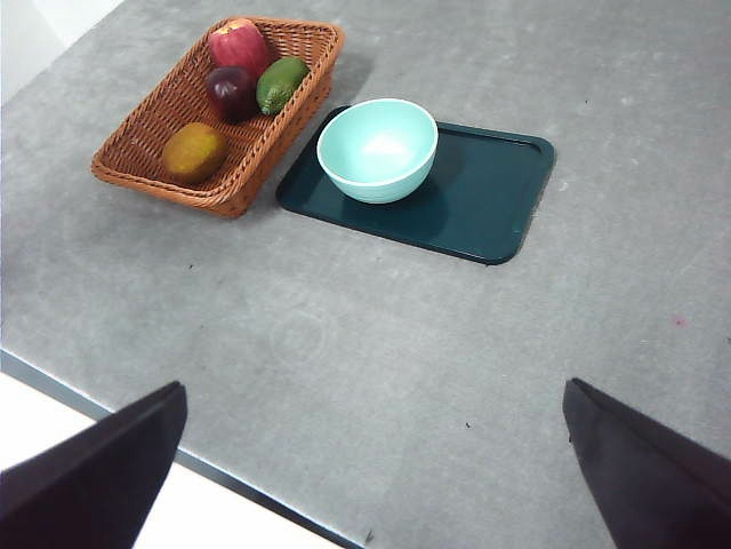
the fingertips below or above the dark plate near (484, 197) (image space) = below
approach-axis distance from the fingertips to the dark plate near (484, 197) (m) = 0.402
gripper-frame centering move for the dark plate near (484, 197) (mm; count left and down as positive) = (-110, 43)
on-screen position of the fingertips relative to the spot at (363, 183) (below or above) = below
